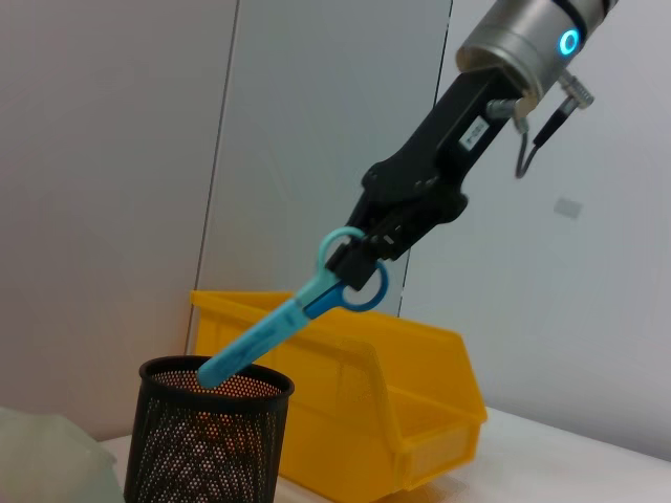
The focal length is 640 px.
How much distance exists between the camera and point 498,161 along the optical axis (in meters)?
0.837

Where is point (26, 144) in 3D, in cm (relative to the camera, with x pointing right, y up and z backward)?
(-19.9, 7.3, -42.4)

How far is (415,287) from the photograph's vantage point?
0.892 m

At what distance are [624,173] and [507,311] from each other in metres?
0.217

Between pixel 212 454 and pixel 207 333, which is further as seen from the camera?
pixel 207 333

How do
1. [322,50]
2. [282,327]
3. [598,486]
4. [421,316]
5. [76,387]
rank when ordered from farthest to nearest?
[421,316], [322,50], [598,486], [76,387], [282,327]

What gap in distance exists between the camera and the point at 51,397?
46.7 centimetres

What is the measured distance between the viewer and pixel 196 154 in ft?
1.780

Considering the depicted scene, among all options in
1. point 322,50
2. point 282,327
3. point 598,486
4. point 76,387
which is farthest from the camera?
point 322,50

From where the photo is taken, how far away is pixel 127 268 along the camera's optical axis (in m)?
0.503

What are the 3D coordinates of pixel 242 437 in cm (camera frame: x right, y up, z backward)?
(-4.2, -9.0, -31.4)

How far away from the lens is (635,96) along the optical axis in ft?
2.480

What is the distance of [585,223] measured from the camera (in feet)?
2.557

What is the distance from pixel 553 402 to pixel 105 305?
55.7cm

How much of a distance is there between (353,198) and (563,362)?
32.7 cm

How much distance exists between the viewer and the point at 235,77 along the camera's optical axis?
1.856ft

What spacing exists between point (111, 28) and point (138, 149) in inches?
3.46

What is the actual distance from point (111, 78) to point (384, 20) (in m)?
0.387

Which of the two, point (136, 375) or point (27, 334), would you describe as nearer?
point (27, 334)

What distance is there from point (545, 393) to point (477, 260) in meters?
0.187

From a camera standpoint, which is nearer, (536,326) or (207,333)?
(207,333)

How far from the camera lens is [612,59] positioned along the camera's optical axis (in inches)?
30.34

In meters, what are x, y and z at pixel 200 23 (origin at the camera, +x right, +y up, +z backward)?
(-0.105, 0.189, -0.526)
